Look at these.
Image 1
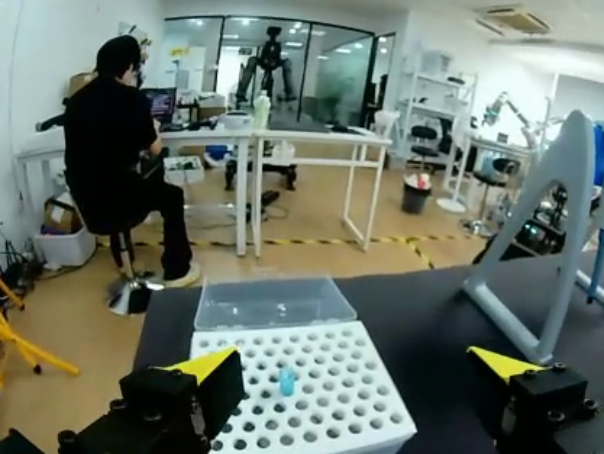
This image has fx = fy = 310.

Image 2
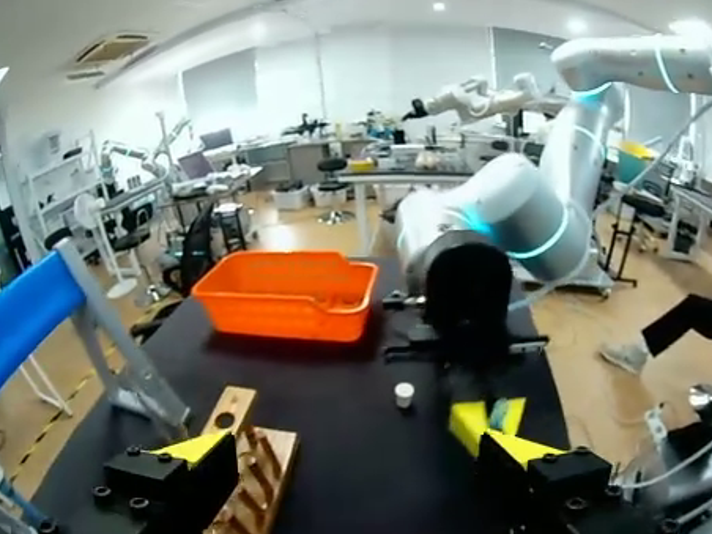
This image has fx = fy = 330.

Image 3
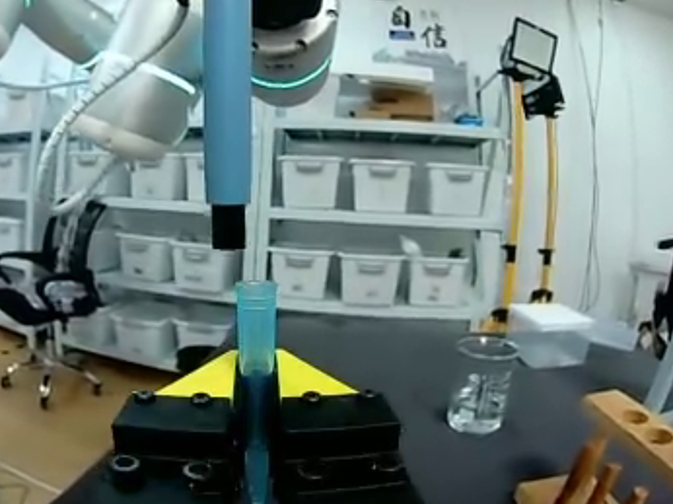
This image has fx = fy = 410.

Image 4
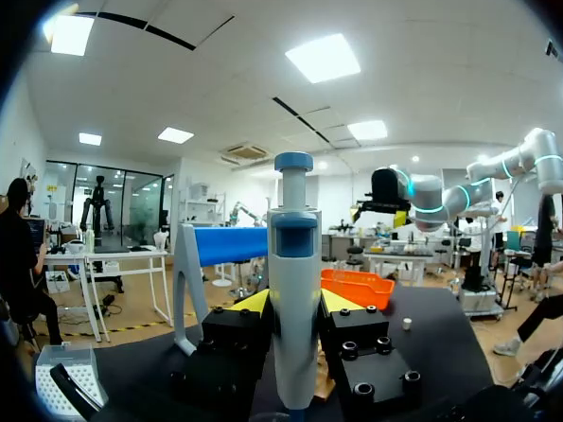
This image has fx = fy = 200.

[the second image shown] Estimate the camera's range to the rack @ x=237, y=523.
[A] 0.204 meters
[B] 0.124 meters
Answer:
[A] 0.204 meters
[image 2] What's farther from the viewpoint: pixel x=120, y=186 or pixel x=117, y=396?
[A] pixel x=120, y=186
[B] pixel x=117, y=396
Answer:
[A] pixel x=120, y=186
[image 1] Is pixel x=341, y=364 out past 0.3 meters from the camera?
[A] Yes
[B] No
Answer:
[B] No
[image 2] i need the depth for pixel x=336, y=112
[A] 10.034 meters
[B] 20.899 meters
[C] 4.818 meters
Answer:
[C] 4.818 meters
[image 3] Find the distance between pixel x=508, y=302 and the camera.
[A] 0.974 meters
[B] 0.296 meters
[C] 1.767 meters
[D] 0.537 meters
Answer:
[C] 1.767 meters
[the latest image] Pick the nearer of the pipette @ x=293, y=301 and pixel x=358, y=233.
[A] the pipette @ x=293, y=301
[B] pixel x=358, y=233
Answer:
[A] the pipette @ x=293, y=301
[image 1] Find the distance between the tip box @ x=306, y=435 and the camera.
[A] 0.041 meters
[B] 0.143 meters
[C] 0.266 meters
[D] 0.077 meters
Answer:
[B] 0.143 meters
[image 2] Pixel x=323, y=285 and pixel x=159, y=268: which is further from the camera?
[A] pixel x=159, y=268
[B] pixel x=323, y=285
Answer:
[A] pixel x=159, y=268
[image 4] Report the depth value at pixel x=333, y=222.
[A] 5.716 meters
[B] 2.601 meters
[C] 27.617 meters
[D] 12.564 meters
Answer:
[A] 5.716 meters
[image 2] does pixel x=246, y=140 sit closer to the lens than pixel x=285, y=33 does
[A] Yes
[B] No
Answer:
[B] No
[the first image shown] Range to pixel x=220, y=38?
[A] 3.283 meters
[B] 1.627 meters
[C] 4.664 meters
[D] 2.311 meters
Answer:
[C] 4.664 meters
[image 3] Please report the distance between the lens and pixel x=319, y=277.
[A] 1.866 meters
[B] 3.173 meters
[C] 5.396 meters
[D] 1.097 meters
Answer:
[A] 1.866 meters
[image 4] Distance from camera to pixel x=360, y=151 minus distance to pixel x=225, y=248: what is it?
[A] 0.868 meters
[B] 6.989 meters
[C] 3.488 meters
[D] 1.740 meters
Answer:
[C] 3.488 meters
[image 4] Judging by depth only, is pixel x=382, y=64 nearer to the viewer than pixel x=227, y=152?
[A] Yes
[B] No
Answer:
[A] Yes
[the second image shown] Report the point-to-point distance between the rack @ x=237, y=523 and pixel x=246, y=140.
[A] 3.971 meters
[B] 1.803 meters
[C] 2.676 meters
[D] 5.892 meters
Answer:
[D] 5.892 meters
